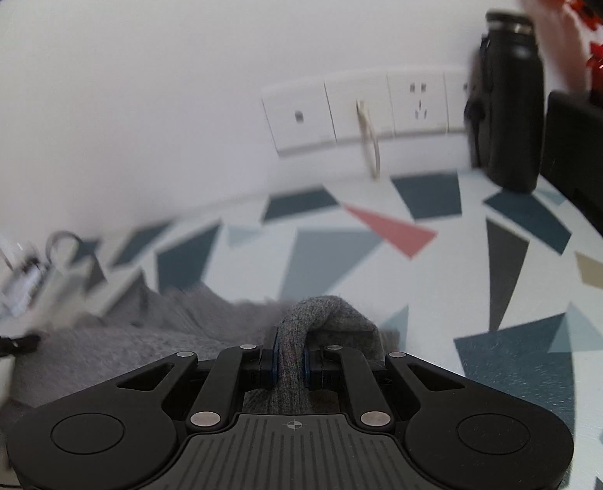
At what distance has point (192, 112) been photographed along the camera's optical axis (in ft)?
1.202

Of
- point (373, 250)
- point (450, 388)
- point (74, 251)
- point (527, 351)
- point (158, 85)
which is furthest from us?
point (74, 251)

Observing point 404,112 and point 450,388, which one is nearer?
point 450,388

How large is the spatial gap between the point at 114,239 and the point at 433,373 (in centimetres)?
56.0

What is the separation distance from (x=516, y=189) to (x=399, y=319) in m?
0.273

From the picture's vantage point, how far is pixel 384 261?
0.273 m

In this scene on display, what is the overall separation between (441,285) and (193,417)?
23.3 cm

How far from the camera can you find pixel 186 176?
42.7 centimetres

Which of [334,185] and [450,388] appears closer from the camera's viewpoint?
[450,388]

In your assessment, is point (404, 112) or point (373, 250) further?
point (404, 112)

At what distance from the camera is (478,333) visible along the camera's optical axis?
0.612 ft

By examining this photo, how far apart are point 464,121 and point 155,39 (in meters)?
0.455

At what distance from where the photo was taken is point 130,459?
0.119 ft

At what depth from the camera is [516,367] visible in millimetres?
154

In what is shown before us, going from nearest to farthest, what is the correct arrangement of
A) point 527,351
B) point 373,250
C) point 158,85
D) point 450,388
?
point 450,388 < point 527,351 < point 373,250 < point 158,85

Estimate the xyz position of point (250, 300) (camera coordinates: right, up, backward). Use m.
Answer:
(-0.048, -0.052, -0.271)

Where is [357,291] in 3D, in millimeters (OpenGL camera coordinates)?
(50, -40, -251)

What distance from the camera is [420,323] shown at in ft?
0.685

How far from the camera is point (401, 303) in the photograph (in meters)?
0.229

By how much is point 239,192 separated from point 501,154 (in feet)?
1.275

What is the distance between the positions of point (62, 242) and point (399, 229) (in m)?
0.684

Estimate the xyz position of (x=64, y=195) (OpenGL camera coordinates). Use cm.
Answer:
(-47.9, 11.2, -44.2)

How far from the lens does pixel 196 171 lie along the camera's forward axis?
1.387ft
